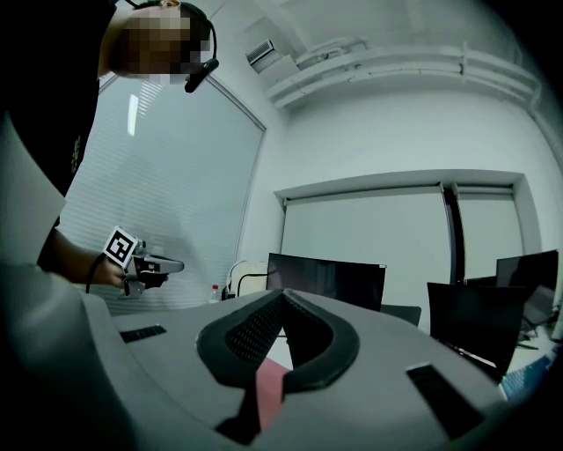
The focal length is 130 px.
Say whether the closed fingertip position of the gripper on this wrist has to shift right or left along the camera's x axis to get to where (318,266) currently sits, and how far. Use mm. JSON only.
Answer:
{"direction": "right", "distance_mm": 182}

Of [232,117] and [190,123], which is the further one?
[232,117]

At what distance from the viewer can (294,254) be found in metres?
1.106

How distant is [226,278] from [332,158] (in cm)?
118.2

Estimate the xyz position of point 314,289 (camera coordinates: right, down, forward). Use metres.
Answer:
(0.154, 0.314, 0.600)

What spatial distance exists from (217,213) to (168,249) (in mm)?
354

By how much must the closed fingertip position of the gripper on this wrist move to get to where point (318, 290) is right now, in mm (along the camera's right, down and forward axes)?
(179, 259, 479)

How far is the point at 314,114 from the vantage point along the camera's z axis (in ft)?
4.119

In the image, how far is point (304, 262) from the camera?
66.1cm

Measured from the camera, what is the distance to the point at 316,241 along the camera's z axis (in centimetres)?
102.5

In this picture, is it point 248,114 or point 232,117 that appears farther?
point 248,114

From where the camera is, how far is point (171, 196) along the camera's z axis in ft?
1.828

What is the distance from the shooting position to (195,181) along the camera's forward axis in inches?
26.21

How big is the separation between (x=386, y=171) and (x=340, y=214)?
444mm

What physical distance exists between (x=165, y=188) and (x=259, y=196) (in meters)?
0.669

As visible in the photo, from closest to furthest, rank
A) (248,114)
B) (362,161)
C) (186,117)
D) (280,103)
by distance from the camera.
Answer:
(186,117), (362,161), (248,114), (280,103)

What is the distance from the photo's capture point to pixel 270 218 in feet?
3.881

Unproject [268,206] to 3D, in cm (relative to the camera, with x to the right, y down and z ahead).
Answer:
(-12.4, -16.2, 116.2)

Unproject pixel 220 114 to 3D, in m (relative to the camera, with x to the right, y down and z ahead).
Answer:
(-0.460, -0.817, 0.757)

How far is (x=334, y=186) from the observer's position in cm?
97.2

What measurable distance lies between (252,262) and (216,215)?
1.201 ft

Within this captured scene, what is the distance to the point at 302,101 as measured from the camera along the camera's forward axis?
144.7 cm

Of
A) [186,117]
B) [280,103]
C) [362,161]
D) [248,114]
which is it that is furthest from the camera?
[280,103]

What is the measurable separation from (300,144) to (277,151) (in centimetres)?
24.9

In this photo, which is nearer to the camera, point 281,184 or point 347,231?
point 347,231

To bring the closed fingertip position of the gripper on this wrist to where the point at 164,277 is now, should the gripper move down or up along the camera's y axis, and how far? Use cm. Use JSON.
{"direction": "down", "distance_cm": 8.5}

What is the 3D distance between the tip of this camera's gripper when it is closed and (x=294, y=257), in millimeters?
615
